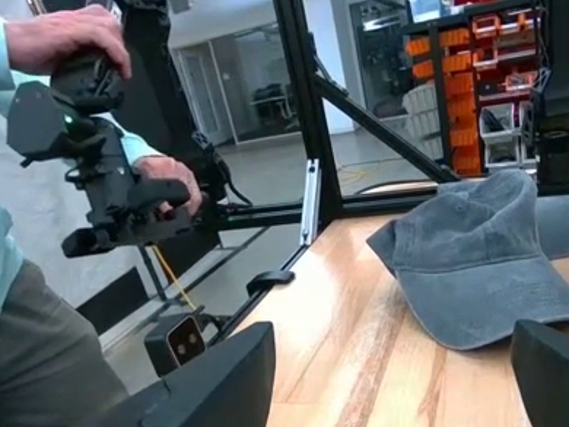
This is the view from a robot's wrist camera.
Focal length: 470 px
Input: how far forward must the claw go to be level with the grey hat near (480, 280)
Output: That'd be 286 mm.
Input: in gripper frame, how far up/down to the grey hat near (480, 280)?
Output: The gripper should go 107 mm down.
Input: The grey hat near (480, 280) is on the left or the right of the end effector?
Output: The answer is right.
